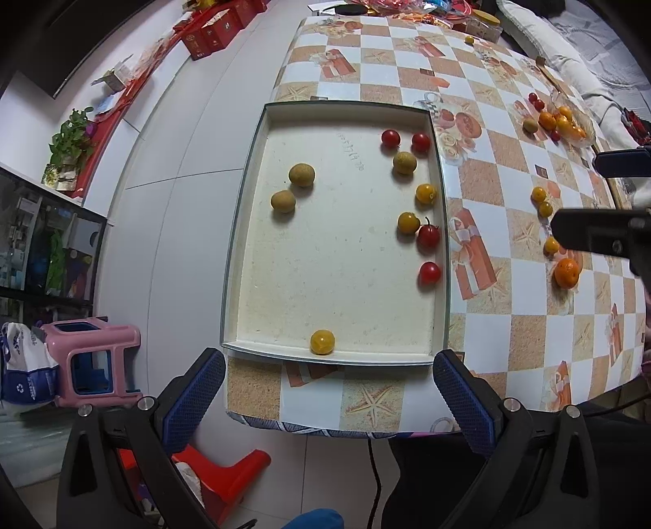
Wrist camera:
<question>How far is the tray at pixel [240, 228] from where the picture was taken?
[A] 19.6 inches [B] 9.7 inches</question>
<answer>B</answer>
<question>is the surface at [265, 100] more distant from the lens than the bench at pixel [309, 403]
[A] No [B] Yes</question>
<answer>B</answer>
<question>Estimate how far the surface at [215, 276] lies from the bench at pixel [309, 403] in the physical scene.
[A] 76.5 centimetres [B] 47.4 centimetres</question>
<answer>A</answer>
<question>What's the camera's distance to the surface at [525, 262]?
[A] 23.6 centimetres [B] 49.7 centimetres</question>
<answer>A</answer>
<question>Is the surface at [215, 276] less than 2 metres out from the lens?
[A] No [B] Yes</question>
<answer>B</answer>
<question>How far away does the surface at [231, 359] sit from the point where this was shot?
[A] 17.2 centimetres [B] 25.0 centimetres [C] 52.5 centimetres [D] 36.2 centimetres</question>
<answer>B</answer>
